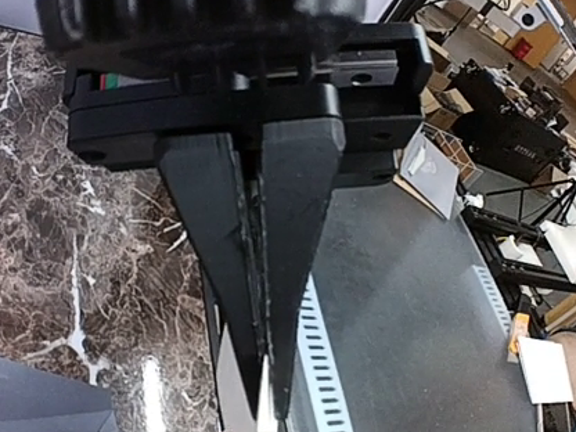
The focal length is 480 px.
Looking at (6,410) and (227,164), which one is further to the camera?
(6,410)

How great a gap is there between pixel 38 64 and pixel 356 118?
500mm

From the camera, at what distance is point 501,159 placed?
346.1 centimetres

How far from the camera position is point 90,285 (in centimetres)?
36.2

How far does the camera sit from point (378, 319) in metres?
0.517

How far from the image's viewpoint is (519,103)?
3.314 metres

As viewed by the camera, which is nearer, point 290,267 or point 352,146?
point 290,267

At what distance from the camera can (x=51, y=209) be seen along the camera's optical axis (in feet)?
1.265

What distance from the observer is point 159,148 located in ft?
0.374

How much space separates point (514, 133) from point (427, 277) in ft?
10.379

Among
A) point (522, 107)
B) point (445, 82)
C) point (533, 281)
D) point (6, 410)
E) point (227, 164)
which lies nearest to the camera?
point (227, 164)

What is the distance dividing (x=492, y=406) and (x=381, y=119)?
1.657 ft

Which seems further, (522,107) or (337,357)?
(522,107)

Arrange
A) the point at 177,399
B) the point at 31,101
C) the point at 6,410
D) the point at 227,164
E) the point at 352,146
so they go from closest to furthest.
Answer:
the point at 227,164
the point at 352,146
the point at 6,410
the point at 177,399
the point at 31,101

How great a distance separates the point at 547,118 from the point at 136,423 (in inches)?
156.40

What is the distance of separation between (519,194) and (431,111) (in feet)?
3.120

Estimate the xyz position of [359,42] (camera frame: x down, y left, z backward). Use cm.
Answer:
(-4.7, -2.0, -12.2)

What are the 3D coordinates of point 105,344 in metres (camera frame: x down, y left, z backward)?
(0.099, 0.138, -0.337)

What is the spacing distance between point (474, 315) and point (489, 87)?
3218 mm

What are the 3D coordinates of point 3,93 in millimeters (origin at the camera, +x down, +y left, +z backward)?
(-133, 307, -439)

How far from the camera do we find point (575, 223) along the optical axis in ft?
2.923

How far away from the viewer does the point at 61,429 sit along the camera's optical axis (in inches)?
10.69

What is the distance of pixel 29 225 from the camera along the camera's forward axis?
364 mm
